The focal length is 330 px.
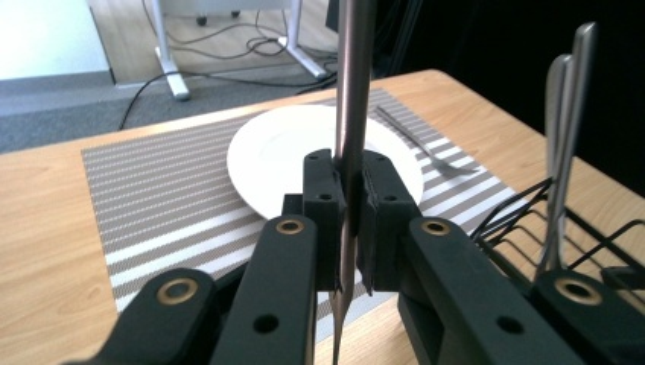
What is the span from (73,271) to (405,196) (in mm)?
298

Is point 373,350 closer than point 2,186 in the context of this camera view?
Yes

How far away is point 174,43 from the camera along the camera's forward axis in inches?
78.15

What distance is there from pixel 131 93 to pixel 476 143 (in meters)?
1.59

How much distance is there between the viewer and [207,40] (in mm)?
2078

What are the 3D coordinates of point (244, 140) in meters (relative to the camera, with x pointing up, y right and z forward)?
(0.046, -0.086, 0.364)

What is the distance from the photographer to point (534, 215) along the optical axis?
398 mm

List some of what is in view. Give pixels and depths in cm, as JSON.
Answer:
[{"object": "knife", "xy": [353, 114], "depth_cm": 9.0}]

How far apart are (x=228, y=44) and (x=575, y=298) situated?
229.9 centimetres

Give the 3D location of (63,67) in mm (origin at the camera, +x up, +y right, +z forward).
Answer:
(514, -1159, 1462)

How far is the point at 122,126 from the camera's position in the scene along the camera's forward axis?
4.521 ft

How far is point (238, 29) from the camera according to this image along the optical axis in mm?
2257

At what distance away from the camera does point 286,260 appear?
2.51 inches

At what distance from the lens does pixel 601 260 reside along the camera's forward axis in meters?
0.37

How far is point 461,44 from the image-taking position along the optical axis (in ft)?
4.19

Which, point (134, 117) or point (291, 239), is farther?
point (134, 117)

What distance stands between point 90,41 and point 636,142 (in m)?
1.97

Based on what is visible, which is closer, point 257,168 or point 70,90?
point 257,168
